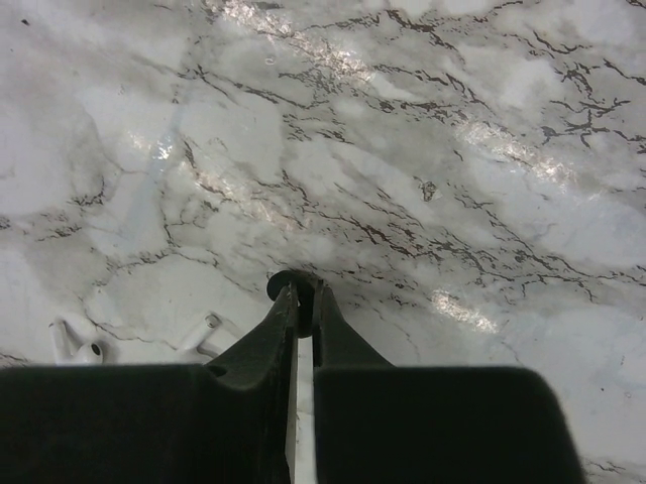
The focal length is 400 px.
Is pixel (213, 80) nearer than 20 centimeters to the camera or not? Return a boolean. true
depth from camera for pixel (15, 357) The depth is 19.9 centimeters.
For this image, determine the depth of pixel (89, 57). Depth: 14.8 centimeters.
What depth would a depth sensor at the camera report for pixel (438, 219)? Approximately 14.5 centimeters.
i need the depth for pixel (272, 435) 6.3 centimeters from the camera.
